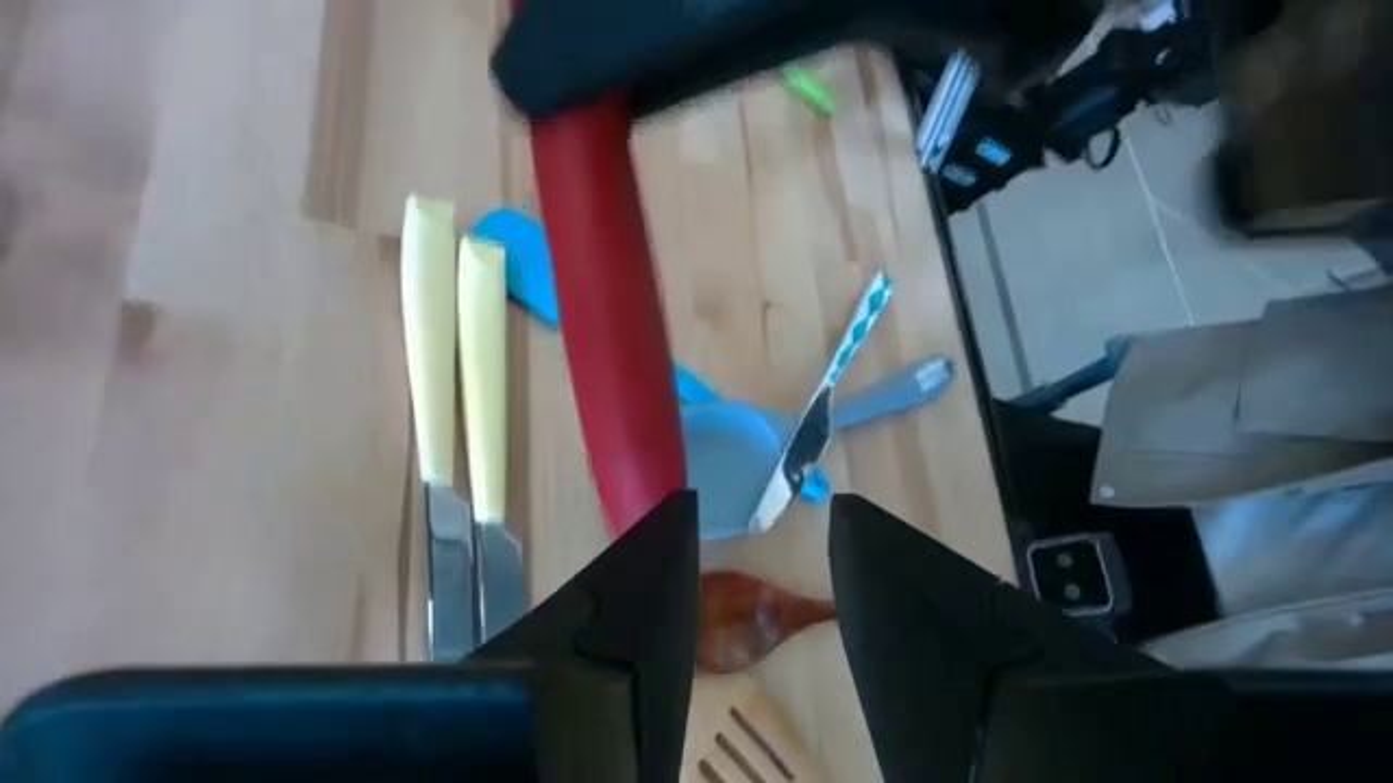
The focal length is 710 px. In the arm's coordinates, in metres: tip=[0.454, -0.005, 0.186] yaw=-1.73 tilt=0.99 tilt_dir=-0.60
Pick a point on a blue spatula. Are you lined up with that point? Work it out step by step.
Blue spatula: at (730, 444)
Spot straight below the gripper: (459, 664)
Error right in the picture ≈ 0.097 m
Error up in the picture ≈ 0.098 m
Picture right, in the arm's axes = (cos(yaw), sin(yaw)) = (cos(-1.73), sin(-1.73)) = (-0.159, -0.987)
Picture up, in the arm's axes = (-sin(yaw), cos(yaw)) = (0.987, -0.159)
Move = error right · picture right + error up · picture up = 0.097 · (-0.159, -0.987) + 0.098 · (0.987, -0.159) = (0.081, -0.111) m
Target = tip + move = (0.454, -0.005) + (0.081, -0.111) = (0.535, -0.116) m
Distance to move = √(0.081² + (-0.111)²) = 0.137 m
Lined up (within 0.02 m)? 0.137 ≥ 0.02, so no
